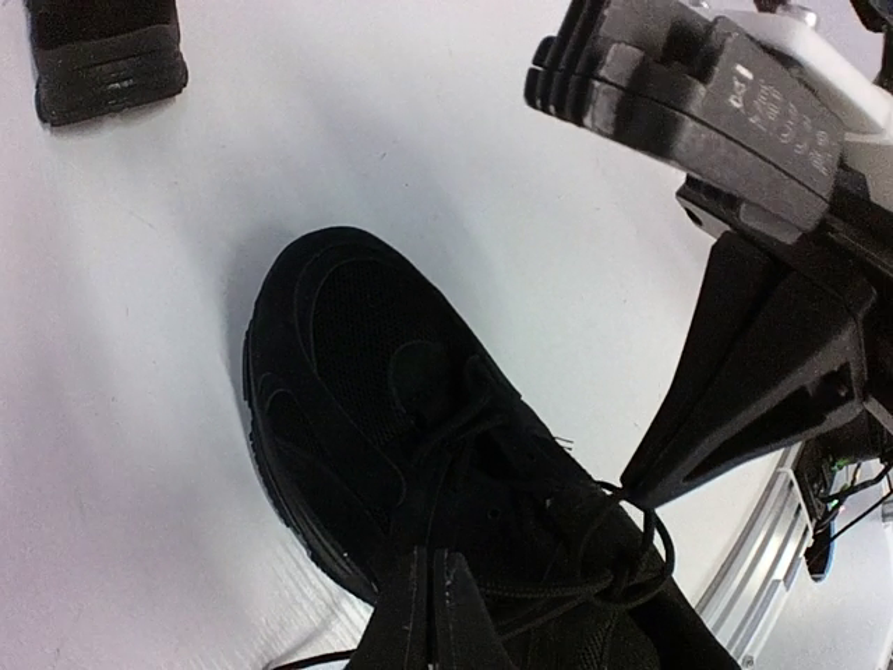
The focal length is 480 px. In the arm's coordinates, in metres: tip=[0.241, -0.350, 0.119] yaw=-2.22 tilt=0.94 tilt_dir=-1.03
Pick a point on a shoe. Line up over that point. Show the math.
Shoe: at (395, 443)
Going straight down, the gripper lands at: (340, 545)
Gap right in the image ≈ 0.009 m
Gap up in the image ≈ 0.036 m
Image right, in the arm's axes = (cos(yaw), sin(yaw)) = (cos(-2.22), sin(-2.22)) = (-0.605, -0.797)
Image up, in the arm's axes = (-sin(yaw), cos(yaw)) = (0.797, -0.605)
Move = gap right * image right + gap up * image up = 0.009 * (-0.605, -0.797) + 0.036 * (0.797, -0.605) = (0.023, -0.029) m
Target = tip + move = (0.241, -0.350) + (0.023, -0.029) = (0.264, -0.379) m
Length of the move = sqrt(0.023^2 + (-0.029)^2) = 0.037 m
Lined up before moving (within 0.02 m)? 0.037 >= 0.02, so no
